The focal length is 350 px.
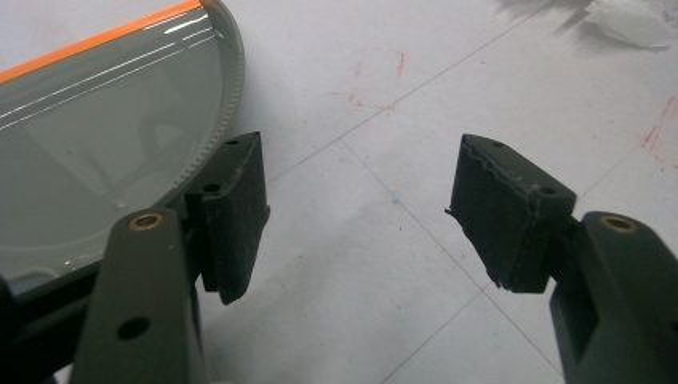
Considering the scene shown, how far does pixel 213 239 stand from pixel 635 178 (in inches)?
7.22

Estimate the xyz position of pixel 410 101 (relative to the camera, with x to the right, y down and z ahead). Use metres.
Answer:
(0.038, -0.046, 0.179)

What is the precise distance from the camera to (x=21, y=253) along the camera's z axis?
0.466 ft

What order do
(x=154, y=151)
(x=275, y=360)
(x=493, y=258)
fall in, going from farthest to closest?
(x=154, y=151)
(x=275, y=360)
(x=493, y=258)

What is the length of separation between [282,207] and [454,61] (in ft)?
0.409

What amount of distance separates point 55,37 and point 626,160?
0.312 m

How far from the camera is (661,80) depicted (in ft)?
0.599

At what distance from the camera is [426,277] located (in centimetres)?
13.9

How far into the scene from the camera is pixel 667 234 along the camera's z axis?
0.145 meters

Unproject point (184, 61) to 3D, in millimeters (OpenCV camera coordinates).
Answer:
(-85, -72, 191)

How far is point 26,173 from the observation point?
161 mm

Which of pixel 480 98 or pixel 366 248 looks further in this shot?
pixel 480 98

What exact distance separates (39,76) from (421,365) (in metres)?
0.235

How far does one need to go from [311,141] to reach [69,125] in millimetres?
123

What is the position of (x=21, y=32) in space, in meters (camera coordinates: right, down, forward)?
(-0.185, -0.093, 0.202)

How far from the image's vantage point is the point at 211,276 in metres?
0.082

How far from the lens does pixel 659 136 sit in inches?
6.58

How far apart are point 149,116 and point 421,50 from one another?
0.493 ft

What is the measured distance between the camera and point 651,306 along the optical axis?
2.15 inches

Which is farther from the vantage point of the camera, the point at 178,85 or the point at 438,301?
the point at 178,85

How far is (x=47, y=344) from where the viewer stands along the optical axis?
2.38 inches

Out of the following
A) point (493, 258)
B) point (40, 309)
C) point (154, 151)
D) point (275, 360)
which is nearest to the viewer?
point (40, 309)

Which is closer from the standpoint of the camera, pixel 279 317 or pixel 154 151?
pixel 279 317
